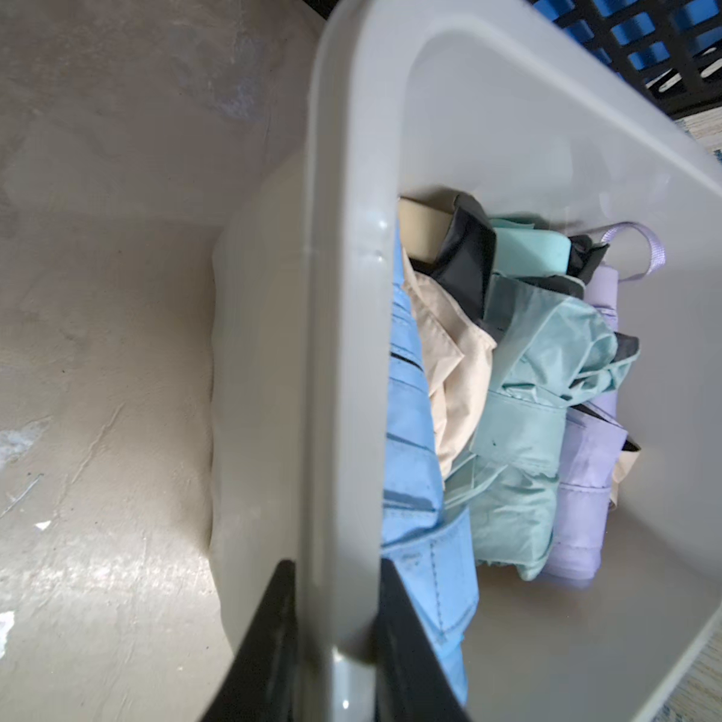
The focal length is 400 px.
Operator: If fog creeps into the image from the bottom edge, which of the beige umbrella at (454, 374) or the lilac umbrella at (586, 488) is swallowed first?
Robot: the lilac umbrella
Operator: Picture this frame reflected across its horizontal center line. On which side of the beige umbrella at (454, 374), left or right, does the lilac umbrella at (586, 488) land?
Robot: right
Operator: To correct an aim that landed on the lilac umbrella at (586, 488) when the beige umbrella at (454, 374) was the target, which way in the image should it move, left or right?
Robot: left
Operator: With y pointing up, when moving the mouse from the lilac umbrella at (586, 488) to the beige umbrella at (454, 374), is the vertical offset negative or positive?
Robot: positive
